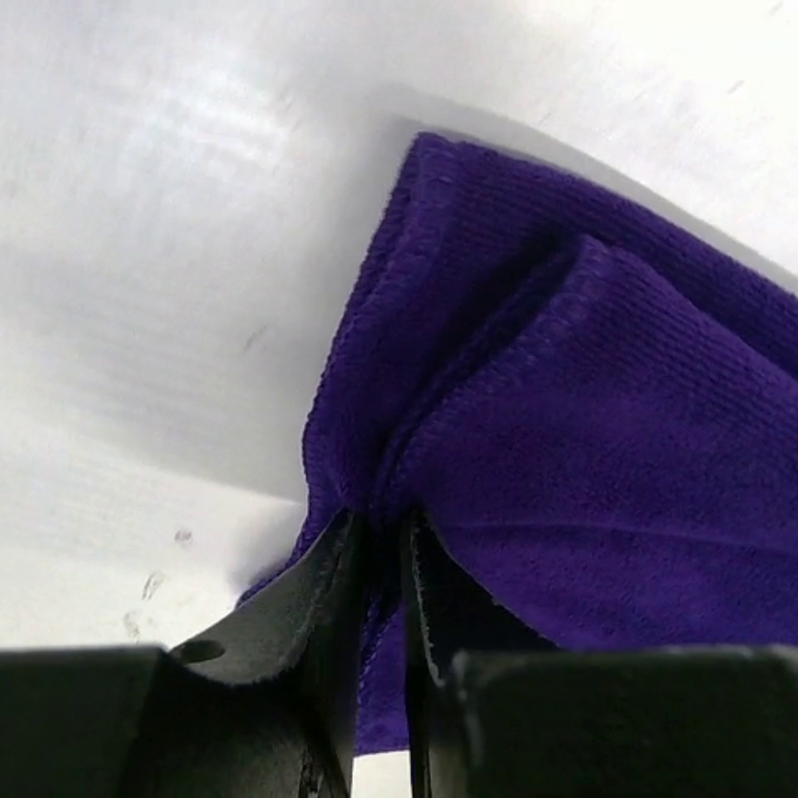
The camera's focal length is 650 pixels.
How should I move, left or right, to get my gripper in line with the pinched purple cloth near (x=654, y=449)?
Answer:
Right
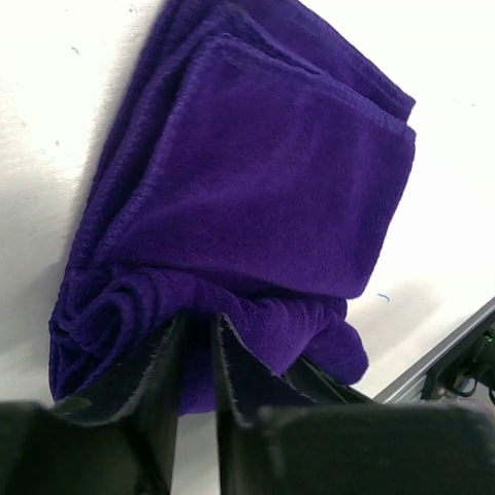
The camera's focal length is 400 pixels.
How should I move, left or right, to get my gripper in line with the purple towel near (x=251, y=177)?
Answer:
Right
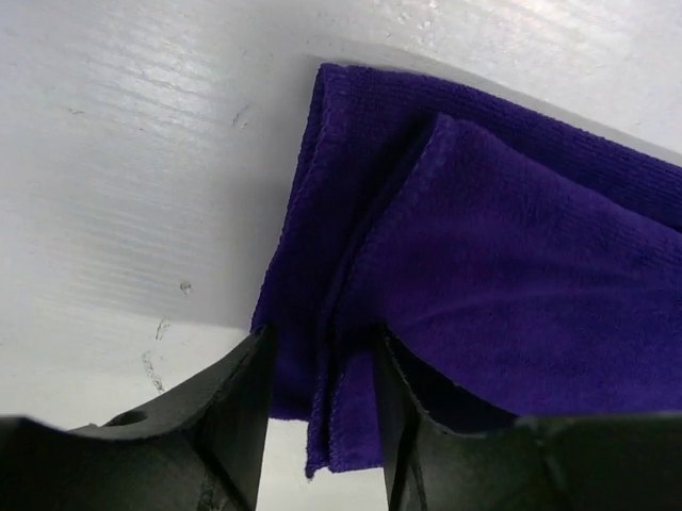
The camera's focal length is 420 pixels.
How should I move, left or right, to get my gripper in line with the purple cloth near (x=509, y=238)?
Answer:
Right
